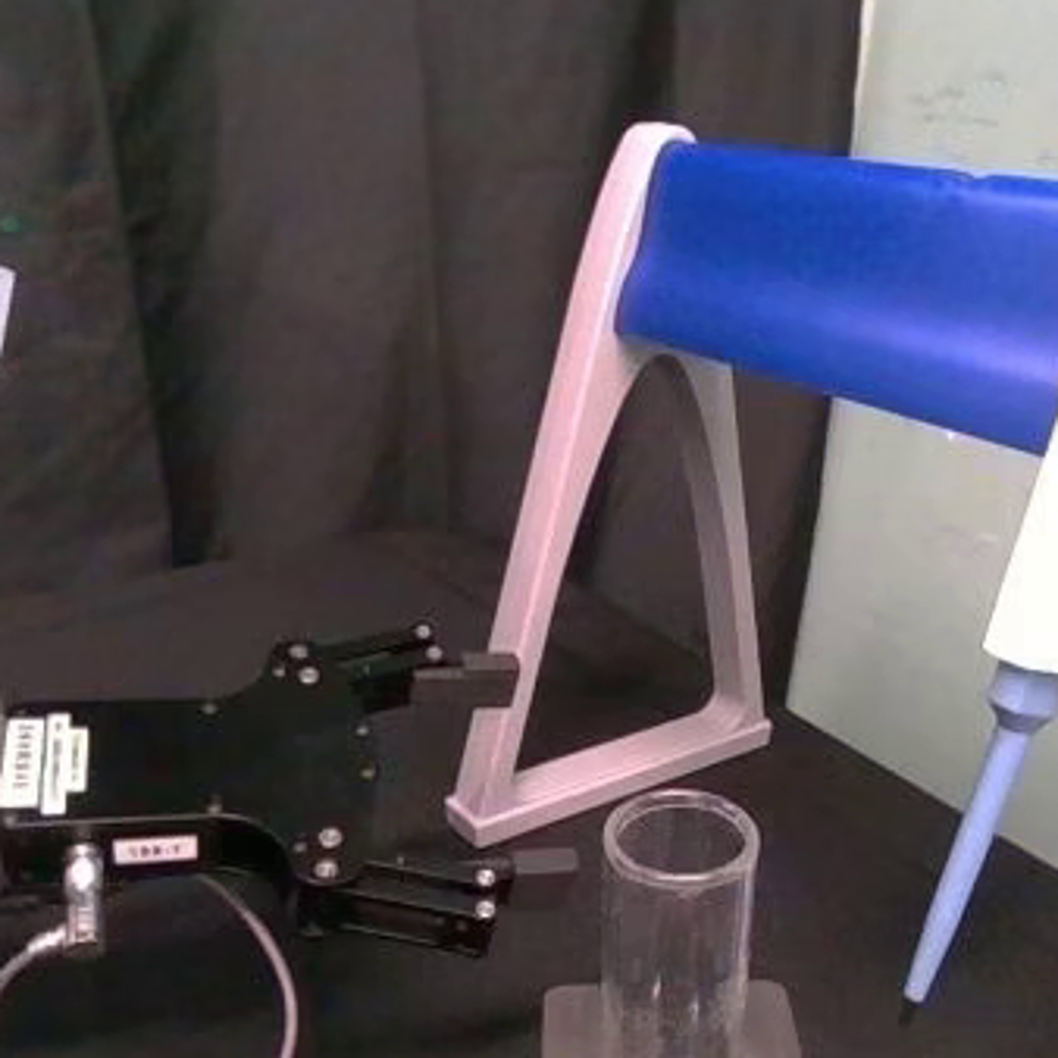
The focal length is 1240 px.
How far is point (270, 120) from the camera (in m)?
0.704
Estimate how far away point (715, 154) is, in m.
0.419
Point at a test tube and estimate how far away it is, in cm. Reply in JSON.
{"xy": [680, 843], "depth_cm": 14.1}
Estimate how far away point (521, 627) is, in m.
0.493
